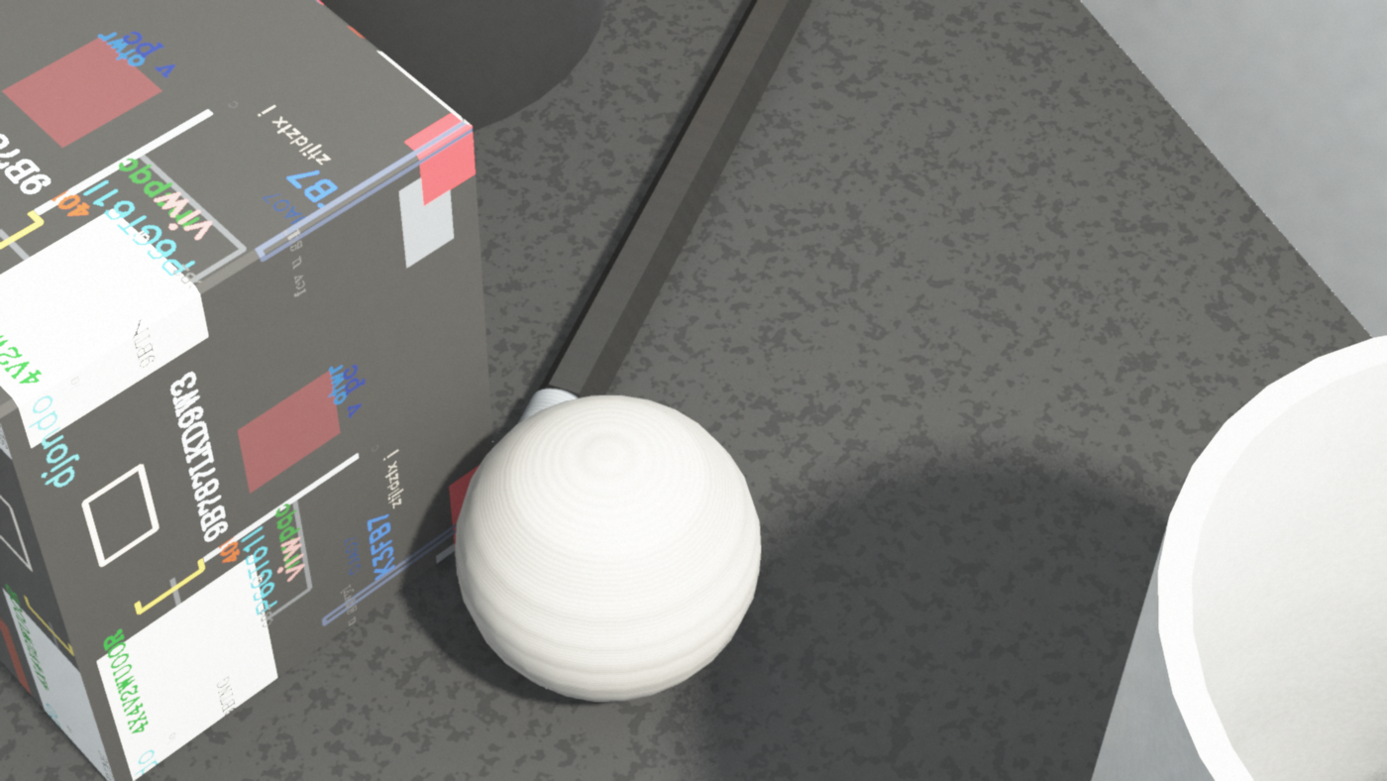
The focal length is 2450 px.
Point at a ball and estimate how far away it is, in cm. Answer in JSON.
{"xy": [607, 548], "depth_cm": 30.0}
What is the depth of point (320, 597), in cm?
32.4
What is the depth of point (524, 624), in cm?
30.5
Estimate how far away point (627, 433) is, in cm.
30.7
